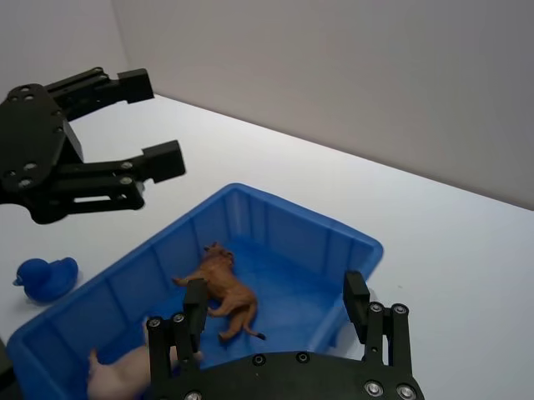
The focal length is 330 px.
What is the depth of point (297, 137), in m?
0.611
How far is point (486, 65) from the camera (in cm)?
38.4
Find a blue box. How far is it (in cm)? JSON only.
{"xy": [294, 253], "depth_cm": 35.4}
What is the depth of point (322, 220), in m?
0.313
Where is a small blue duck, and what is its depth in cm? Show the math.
Position in the image: (47, 281)
Opposite edges: (45, 260), (46, 301)
Apparent size = √((46 - 45)² + (301 - 260)²) = 41 px
Actual size ≈ 4.1 cm
Distance from the camera = focal length · actual size / apparent size = 330 · 4.1 / 41 = 33.0 cm
